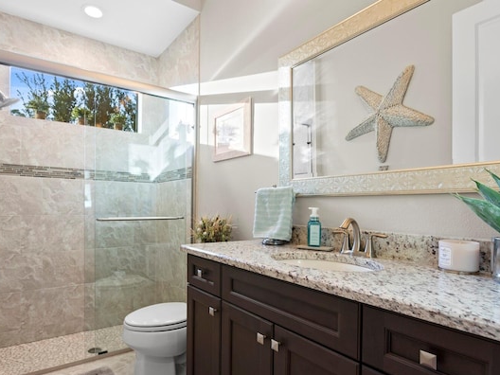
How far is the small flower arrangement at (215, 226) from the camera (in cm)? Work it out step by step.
Edges: (193, 228), (232, 228)
Physical size ≈ 25.6 cm
Apparent size = 232 - 193 = 39 px
Focal length ≈ 300 px
Depth = focal length * physical size / apparent size = 300 * 25.6 / 39 = 196.9 cm
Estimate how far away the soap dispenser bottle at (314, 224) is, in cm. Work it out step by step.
Edges: (315, 207), (314, 247)
Physical size ≈ 18.8 cm
Apparent size = sqrt((315 - 314)^2 + (247 - 207)^2) = 40 px
Depth = focal length * physical size / apparent size = 300 * 18.8 / 40 = 141.0 cm
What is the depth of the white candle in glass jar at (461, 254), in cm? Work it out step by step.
Edges: (437, 256), (480, 256)
Physical size ≈ 12.8 cm
Apparent size = 480 - 437 = 43 px
Depth = focal length * physical size / apparent size = 300 * 12.8 / 43 = 89.3 cm
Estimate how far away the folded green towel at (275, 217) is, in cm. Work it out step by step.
Edges: (273, 187), (273, 240)
Physical size ≈ 27.4 cm
Apparent size = 240 - 187 = 53 px
Depth = focal length * physical size / apparent size = 300 * 27.4 / 53 = 155.1 cm
